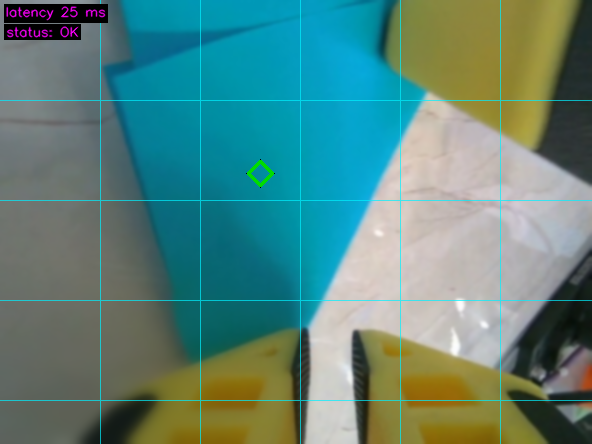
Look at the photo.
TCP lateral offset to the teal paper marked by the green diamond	Left: 1.4 cm.
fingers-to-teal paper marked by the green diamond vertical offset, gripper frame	Up: 4.1 cm.
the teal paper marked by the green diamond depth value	8.1 cm.
